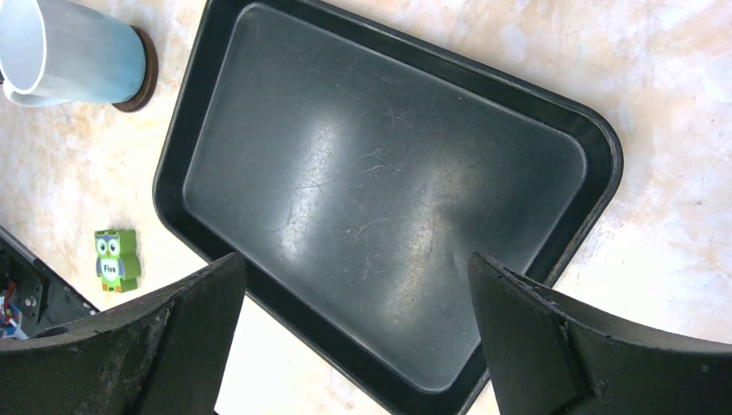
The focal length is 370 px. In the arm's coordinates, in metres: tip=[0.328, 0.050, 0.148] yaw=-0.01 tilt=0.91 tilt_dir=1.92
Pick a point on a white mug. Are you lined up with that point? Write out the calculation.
White mug: at (72, 52)
Where the gripper would land if lowered vertically: (437, 232)
Gap right in the image ≈ -0.300 m
Gap up in the image ≈ 0.150 m
Image right, in the arm's axes = (cos(yaw), sin(yaw)) = (cos(-0.01), sin(-0.01)) = (1.000, -0.010)
Image up, in the arm's axes = (-sin(yaw), cos(yaw)) = (0.010, 1.000)
Move = gap right * image right + gap up * image up = -0.300 * (1.000, -0.010) + 0.150 * (0.010, 1.000) = (-0.298, 0.153) m
Target = tip + move = (0.328, 0.050) + (-0.298, 0.153) = (0.030, 0.203) m
Distance to move = sqrt((-0.298)^2 + 0.153^2) = 0.335 m
Lined up (within 0.02 m)? 0.335 >= 0.02, so no
